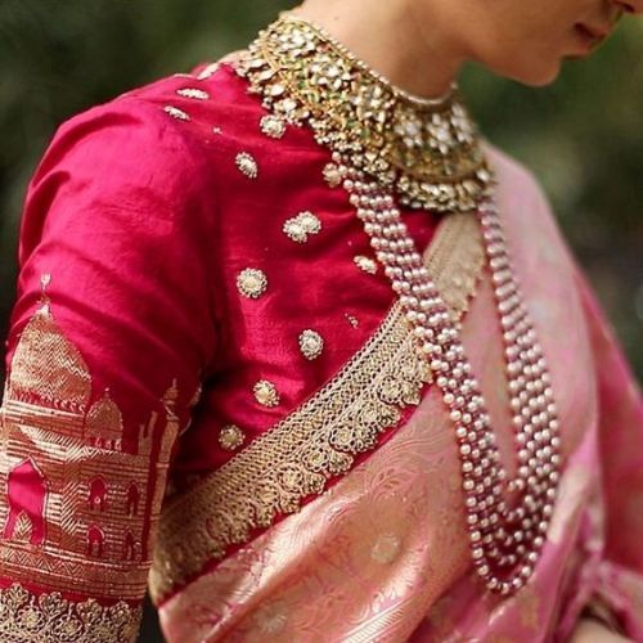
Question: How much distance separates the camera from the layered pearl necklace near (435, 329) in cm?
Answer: I'd estimate 134 cm.

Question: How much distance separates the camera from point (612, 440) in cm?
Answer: I'd estimate 159 cm.

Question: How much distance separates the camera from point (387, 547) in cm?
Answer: I'd estimate 131 cm.

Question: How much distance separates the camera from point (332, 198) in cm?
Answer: I'd estimate 134 cm.

